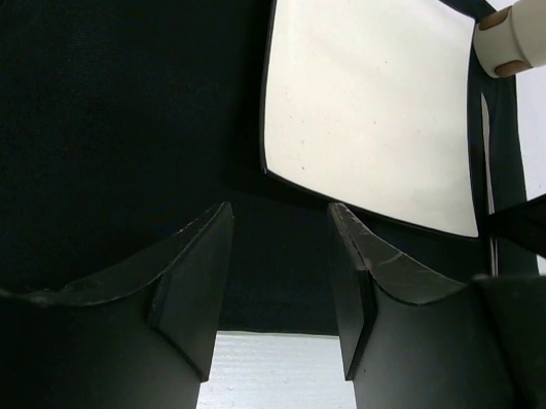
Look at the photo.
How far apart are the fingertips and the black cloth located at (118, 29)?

The gap from the gripper tips to the black cloth is around 126 mm.

